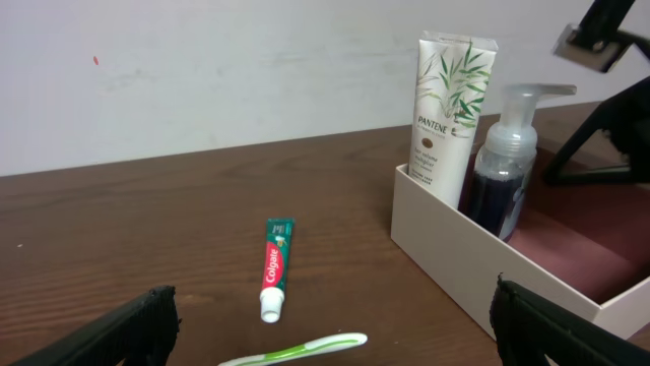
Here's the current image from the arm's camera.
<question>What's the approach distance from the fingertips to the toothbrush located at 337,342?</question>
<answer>10.7 centimetres in the pointing direction.</answer>
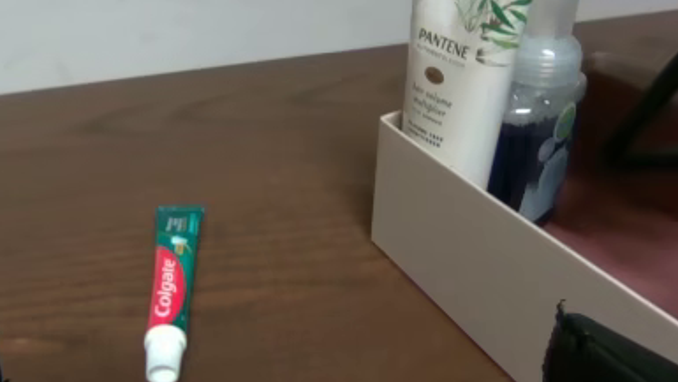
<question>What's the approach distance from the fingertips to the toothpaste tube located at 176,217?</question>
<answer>25.4 centimetres in the pointing direction.</answer>
